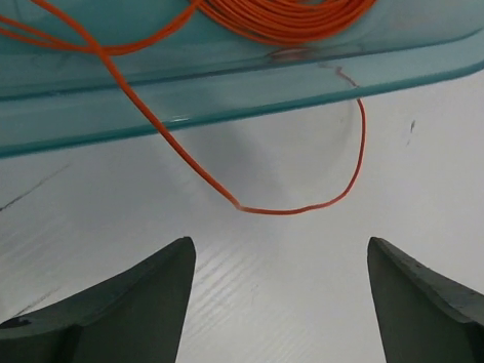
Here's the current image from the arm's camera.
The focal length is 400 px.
Relative to the teal tray near x=455, y=9, is steering to the left a move toward or away from it?
Answer:
away from
From the middle of the image, which direction, left or right, should a sideways sweep go so that it reaches the border having never met the teal tray near x=455, y=9?
Answer:
left
